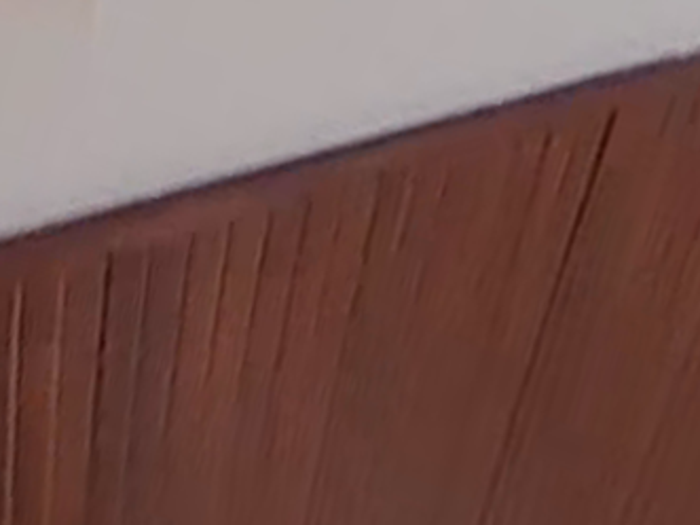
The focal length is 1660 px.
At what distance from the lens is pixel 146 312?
1041mm

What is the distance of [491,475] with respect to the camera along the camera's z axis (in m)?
1.45

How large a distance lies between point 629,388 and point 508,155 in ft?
1.26

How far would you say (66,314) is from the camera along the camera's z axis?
99.9 cm

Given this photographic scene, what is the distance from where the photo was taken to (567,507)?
1.57 m

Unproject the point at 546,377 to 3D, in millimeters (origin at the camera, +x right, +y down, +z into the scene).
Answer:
(162, 95, 1390)

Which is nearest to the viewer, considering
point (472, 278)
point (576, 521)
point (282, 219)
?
point (282, 219)

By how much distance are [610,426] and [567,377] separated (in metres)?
0.11

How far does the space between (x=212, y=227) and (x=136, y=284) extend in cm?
6.0

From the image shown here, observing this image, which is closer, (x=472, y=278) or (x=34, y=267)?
(x=34, y=267)

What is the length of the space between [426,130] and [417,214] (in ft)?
0.23

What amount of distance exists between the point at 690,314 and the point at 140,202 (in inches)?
24.69

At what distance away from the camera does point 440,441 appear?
4.476 feet

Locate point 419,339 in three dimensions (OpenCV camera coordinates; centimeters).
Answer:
(5.1, 5.7, 123.2)

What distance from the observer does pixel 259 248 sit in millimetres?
1069

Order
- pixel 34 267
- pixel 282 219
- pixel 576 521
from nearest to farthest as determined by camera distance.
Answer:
1. pixel 34 267
2. pixel 282 219
3. pixel 576 521

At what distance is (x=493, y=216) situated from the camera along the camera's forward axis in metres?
1.19

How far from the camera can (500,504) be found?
1.49 metres

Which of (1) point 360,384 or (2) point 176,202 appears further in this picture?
(1) point 360,384

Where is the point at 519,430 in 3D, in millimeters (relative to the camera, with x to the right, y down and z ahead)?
(142, 142, 1418)

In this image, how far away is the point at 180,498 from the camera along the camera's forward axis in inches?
46.96

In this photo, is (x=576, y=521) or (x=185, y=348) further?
(x=576, y=521)

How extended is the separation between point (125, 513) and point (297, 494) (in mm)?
170
